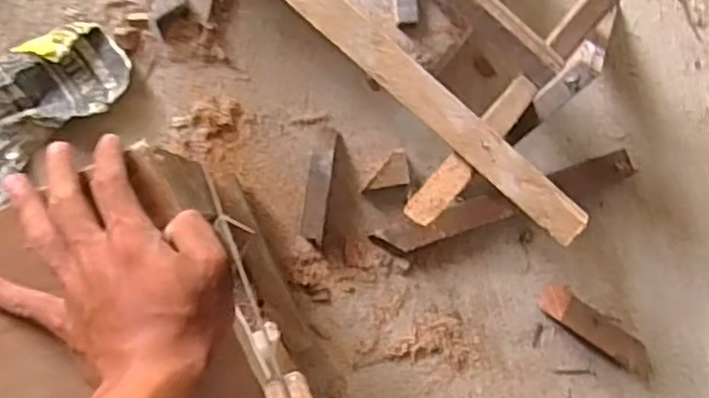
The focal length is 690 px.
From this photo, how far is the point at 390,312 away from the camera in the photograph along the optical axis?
0.669 meters

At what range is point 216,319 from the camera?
15.57 inches

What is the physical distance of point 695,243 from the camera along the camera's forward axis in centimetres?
68.1

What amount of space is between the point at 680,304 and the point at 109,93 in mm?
591

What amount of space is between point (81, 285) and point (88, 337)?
1.13 inches

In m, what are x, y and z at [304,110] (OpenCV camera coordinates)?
(-0.048, -0.087, 0.674)

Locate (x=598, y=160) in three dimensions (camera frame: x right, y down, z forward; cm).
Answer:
(24.4, -3.8, 66.5)

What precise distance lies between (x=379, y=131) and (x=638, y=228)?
0.917ft

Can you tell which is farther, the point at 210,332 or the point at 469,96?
the point at 469,96

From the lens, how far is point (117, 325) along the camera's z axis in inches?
15.28

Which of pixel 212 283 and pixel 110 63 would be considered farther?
pixel 110 63

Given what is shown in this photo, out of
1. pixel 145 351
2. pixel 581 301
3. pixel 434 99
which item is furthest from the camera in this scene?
pixel 581 301

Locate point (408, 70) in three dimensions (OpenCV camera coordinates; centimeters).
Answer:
(3.9, -9.3, 49.2)

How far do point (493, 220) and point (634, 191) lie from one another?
0.155 m

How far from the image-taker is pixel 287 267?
2.171ft

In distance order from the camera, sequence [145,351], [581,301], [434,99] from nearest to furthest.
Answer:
1. [145,351]
2. [434,99]
3. [581,301]

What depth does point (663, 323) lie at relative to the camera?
67.5 centimetres

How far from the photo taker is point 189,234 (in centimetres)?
40.8

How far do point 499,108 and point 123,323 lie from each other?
322 millimetres

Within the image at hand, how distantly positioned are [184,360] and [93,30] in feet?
1.305

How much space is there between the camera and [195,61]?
2.183ft

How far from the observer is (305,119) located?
67.3 cm

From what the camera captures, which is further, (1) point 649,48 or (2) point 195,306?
(1) point 649,48
